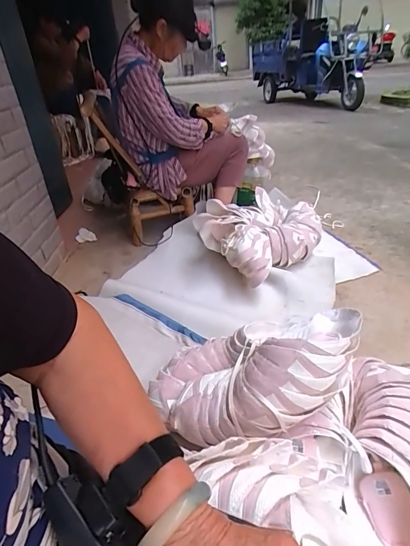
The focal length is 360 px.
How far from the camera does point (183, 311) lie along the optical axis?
1.16 metres

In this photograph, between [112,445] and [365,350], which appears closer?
[112,445]

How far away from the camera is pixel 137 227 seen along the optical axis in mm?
1507

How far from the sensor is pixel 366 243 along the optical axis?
1486mm

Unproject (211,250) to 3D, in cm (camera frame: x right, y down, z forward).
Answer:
(2.5, -9.2, 143.8)

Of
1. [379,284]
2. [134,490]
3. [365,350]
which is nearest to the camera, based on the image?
[134,490]

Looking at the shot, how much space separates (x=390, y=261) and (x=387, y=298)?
248 mm

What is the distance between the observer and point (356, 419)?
72.4 cm

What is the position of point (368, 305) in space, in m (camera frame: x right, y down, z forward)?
(0.539, 0.106, 1.176)

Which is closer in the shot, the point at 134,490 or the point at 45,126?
the point at 134,490

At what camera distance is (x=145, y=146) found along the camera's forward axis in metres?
1.37

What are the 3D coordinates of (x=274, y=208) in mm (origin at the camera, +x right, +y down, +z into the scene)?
(289, -268, 1486)

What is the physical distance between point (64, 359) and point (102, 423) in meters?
0.06

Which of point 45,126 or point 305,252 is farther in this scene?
point 45,126

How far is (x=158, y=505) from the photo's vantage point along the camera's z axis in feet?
0.81

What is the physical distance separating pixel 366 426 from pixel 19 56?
1.87 metres

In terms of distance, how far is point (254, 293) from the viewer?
47.93 inches

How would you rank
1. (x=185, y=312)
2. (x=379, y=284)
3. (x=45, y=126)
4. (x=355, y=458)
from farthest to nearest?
(x=45, y=126), (x=379, y=284), (x=185, y=312), (x=355, y=458)

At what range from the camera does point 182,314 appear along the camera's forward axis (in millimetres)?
1148

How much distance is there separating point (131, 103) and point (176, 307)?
0.75 metres

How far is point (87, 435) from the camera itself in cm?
27.9

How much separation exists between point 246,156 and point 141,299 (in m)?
0.78

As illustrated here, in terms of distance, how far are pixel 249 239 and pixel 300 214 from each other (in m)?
0.28
